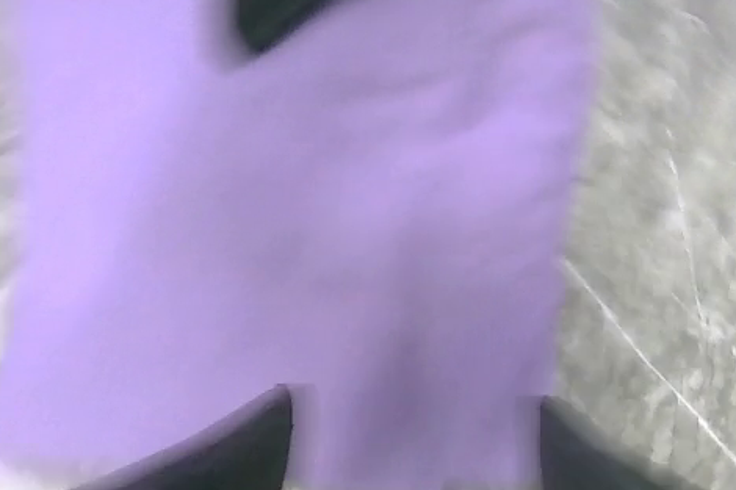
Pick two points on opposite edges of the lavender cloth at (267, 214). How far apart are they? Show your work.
True span ≈ 25.5 cm
Endpoints: (22, 201), (562, 231)
Apparent span = √((562 − 22)² + (231 − 201)²) = 541 px
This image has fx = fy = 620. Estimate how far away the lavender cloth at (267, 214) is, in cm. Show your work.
Distance from the camera = focal length × true span ÷ apparent span = 620 × 25.5 ÷ 541 = 29.2 cm
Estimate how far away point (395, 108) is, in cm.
29.9
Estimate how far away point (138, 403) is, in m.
0.264
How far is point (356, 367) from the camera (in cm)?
27.7
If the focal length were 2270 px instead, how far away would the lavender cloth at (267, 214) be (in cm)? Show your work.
Distance from the camera = focal length × true span ÷ apparent span = 2270 × 25.5 ÷ 541 = 107.0 cm
